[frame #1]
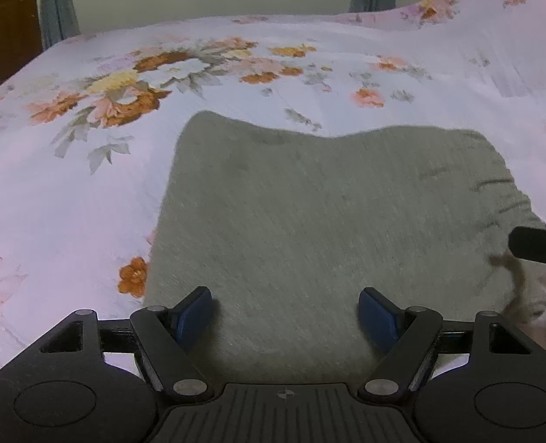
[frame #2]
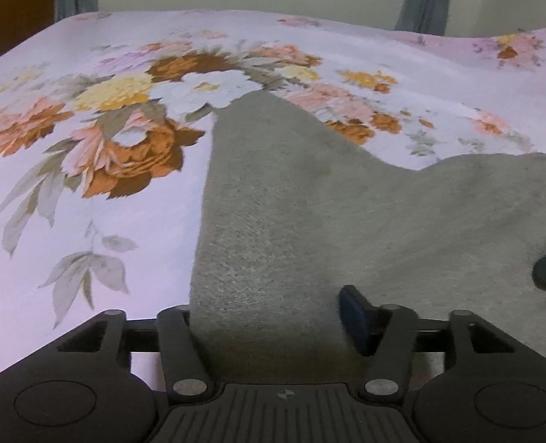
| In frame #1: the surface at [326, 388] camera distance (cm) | 6.3 |
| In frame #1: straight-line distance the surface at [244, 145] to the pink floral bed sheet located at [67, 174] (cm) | 21.1 |
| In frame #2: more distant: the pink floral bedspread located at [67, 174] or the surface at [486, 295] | pink floral bedspread located at [67, 174] |
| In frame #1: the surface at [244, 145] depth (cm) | 27.5 |
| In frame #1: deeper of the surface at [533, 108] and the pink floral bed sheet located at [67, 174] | surface at [533, 108] |
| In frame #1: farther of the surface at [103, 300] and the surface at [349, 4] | surface at [349, 4] |
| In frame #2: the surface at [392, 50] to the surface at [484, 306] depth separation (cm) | 50.4 |
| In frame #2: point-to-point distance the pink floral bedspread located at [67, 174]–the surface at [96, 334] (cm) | 20.6 |
